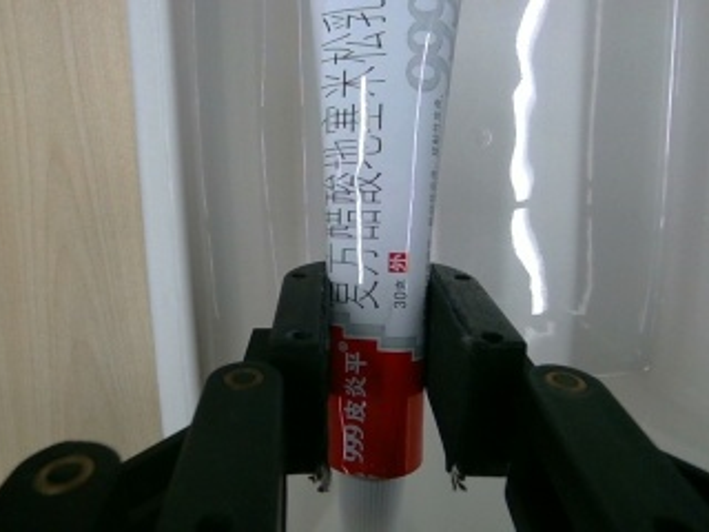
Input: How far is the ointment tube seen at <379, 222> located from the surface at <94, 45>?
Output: I'd say 7.0 inches.
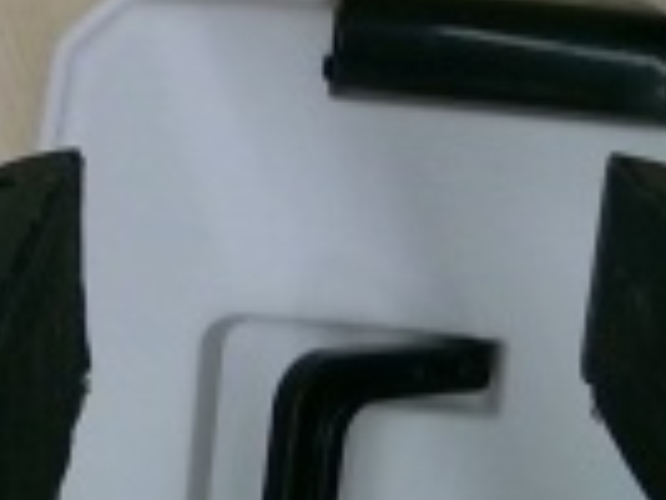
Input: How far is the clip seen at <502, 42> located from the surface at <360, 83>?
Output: I'd say 1.1 inches.
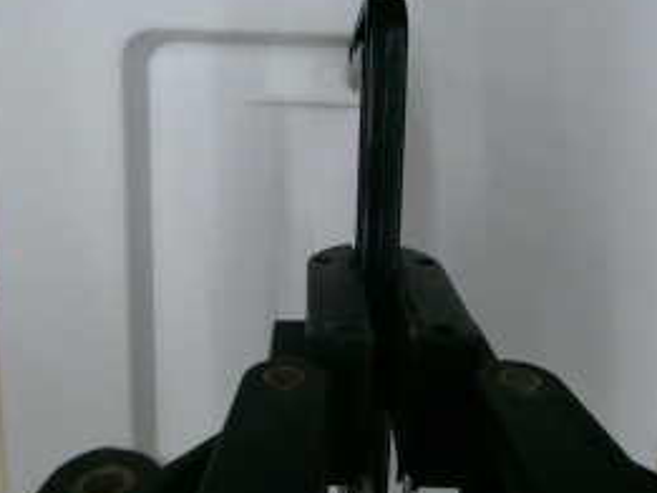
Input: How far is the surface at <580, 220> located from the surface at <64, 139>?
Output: I'd say 6.3 inches.
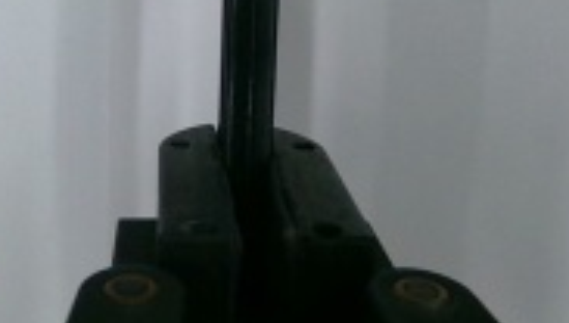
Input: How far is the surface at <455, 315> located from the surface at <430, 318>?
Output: I'd say 0.1 inches.
